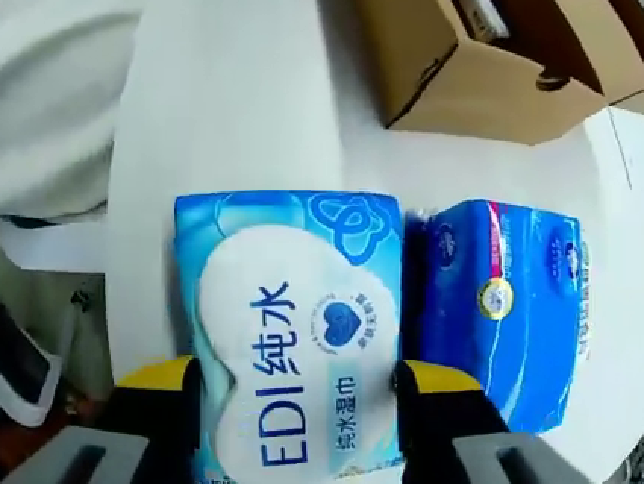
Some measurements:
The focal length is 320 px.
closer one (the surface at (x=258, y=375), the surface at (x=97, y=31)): the surface at (x=258, y=375)
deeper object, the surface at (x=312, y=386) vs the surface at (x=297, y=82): the surface at (x=297, y=82)
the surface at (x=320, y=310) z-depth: 4.4 in
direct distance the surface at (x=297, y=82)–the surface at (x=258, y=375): 6.9 in
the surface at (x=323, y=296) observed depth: 4.5 in
